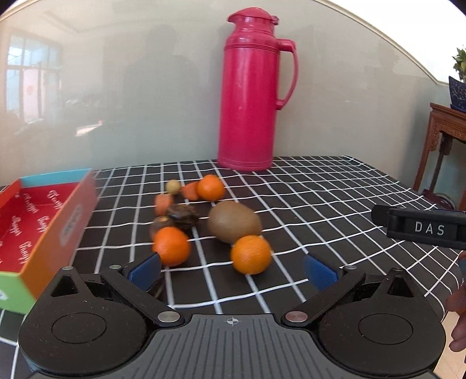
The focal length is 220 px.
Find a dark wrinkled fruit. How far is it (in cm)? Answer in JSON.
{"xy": [183, 215], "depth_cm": 26.0}
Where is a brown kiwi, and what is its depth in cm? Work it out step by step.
Position in the image: (230, 221)
Edge pixels: (209, 228), (255, 213)
Size in pixels = √((255 − 209)² + (228 − 213)²) = 48 px
True size ≈ 5.5 cm
Distance = focal length × true size / size in pixels = 220 × 5.5 / 48 = 25.2 cm
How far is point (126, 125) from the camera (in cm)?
47.0
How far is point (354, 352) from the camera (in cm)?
4.0
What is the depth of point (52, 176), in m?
0.276
